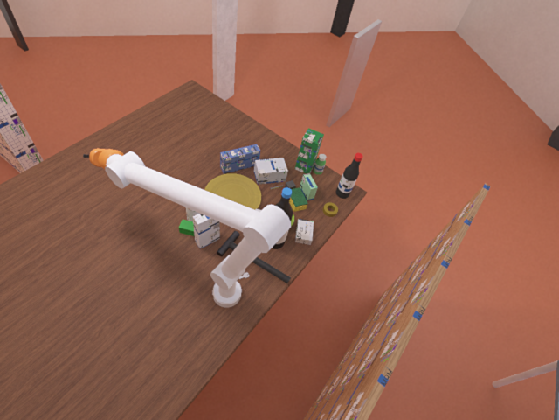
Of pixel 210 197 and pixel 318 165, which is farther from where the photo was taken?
pixel 318 165

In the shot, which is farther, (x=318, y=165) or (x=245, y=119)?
(x=245, y=119)

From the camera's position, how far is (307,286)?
1.964 metres

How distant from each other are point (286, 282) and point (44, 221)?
0.889 m

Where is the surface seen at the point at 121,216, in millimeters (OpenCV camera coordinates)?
(-587, 24, 1347)

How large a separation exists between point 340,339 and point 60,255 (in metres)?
1.303

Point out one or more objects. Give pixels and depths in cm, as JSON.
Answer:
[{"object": "block", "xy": [186, 227], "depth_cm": 131.4}, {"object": "box", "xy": [205, 230], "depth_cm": 124.0}, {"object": "bottle", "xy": [348, 178], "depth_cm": 144.4}]

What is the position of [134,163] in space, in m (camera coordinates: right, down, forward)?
(-0.393, -0.127, 0.984)

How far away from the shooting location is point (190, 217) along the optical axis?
51.86 inches

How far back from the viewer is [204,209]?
0.834 metres

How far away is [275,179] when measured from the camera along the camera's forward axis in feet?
5.022

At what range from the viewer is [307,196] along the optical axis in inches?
59.10

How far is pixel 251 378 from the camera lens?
1.659 meters

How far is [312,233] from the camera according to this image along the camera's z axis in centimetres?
138.3

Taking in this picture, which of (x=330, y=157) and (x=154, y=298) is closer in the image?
(x=154, y=298)

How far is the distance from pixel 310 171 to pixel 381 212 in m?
0.938

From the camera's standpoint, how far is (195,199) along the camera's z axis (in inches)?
33.33

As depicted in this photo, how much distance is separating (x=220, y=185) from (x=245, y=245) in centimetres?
69.3
